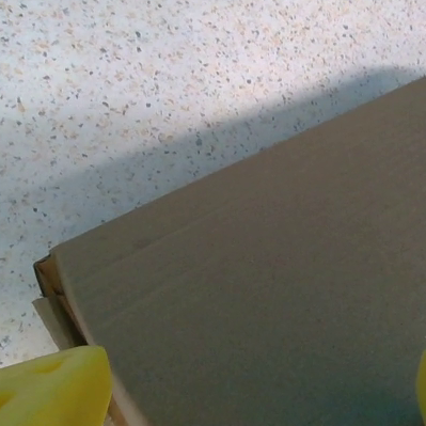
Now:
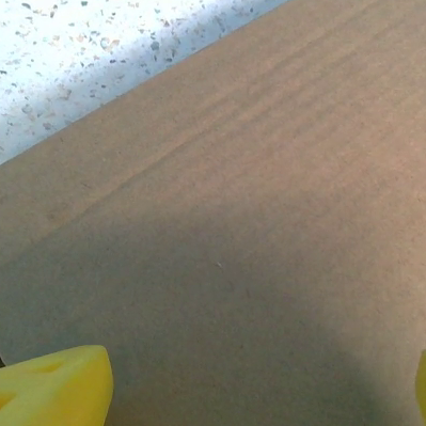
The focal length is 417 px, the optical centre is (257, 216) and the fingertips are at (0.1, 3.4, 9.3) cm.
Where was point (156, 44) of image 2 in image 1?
[200, 141]
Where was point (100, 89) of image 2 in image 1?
[156, 173]
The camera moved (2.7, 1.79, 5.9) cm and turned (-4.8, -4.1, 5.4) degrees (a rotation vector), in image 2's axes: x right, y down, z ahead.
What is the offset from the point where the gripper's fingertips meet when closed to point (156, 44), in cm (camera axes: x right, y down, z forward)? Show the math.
Same point in image 1: (200, 141)
Lens distortion: small
With the camera's turn undone = (200, 141) rotated by (4.8, 4.1, -5.4) degrees = (221, 109)
Disparity in x = 221 − 156 = 65 px
Pixels from centre = 221 − 257 = -36 px
Depth = (focal length × move right − pixels from centre × move ahead) / disparity = (417 × 2.7 − (-36) × 5.9) / 65 = (1125.9 − (-212.4)) / 65 = 1338.3 / 65 = 20.6 cm
Right of the camera = (x − centre x) × depth / focal length = (156 − 257) × 20.6 / 417 = -5.0 cm
Down from the camera = (y − centre y) × depth / focal length = (44 − 216) × 20.6 / 417 = -8.5 cm
Offset = (right, down, depth) − fingertips = (-5.0, -8.5, 20.6) − (0.1, 3.4, 9.3) = (-5.1, -11.9, 11.3) cm
If I closed now, would that point be between the fingertips? no
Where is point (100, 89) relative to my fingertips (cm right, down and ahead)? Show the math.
Same point in image 1: (156, 173)
Lens distortion: small
With the camera's turn undone = (156, 173) rotated by (4.8, 4.1, -5.4) degrees = (181, 147)
Disparity in x = 181 − 100 = 81 px
Pixels from centre = 181 − 257 = -76 px
Depth = (focal length × move right − pixels from centre × move ahead) / disparity = (417 × 2.7 − (-76) × 5.9) / 81 = (1125.9 − (-448.4)) / 81 = 1574.3 / 81 = 19.4 cm
Right of the camera = (x − centre x) × depth / focal length = (100 − 257) × 19.4 / 417 = -7.3 cm
Down from the camera = (y − centre y) × depth / focal length = (89 − 216) × 19.4 / 417 = -5.9 cm
Offset = (right, down, depth) − fingertips = (-7.3, -5.9, 19.4) − (0.1, 3.4, 9.3) = (-7.4, -9.3, 10.1) cm
If I closed now, would that point be between the fingertips? no
